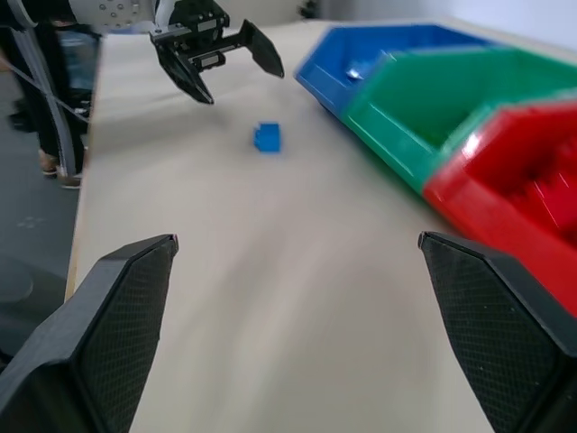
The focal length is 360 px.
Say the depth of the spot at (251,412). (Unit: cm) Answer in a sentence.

The spot at (251,412) lies at roughly 14.3 cm from the camera.

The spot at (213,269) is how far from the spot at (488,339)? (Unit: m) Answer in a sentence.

A straight line from the spot at (488,339) to the spot at (213,269) would be 0.157 m long.

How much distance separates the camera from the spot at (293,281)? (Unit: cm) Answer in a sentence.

From the viewpoint of this photo, the spot at (293,281) is 19.8 cm away.

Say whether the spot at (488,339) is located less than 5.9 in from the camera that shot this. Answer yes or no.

yes

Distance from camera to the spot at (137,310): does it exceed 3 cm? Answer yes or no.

yes

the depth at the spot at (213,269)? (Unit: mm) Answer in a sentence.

In this image, the depth of the spot at (213,269) is roughly 205 mm.

